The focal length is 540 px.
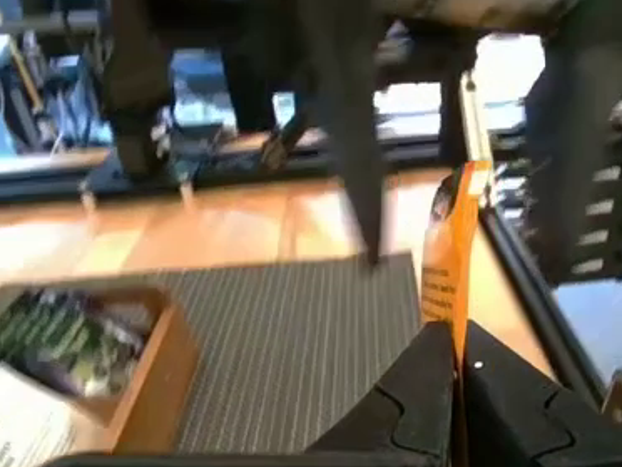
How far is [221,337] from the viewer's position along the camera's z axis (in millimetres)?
415

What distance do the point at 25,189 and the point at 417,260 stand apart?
483 mm

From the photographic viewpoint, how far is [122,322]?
0.34 metres

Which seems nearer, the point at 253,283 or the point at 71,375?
the point at 71,375

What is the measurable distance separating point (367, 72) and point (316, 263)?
354mm

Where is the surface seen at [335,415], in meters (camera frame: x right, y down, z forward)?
(0.015, 0.111, 0.327)

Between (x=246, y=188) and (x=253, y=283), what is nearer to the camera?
(x=253, y=283)

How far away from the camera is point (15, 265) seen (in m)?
0.56

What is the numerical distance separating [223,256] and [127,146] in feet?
0.68

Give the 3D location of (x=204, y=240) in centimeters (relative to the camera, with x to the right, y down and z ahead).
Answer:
(-10.2, 0.7, 56.2)

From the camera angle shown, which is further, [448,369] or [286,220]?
[286,220]

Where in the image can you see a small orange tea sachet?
[445,256]

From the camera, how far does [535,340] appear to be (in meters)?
0.36

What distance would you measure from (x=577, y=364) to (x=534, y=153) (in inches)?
8.59

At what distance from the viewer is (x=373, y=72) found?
0.489ft

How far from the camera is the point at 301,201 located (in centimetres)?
62.2

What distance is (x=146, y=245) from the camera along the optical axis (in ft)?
1.85

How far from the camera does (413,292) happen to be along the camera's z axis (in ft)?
1.42
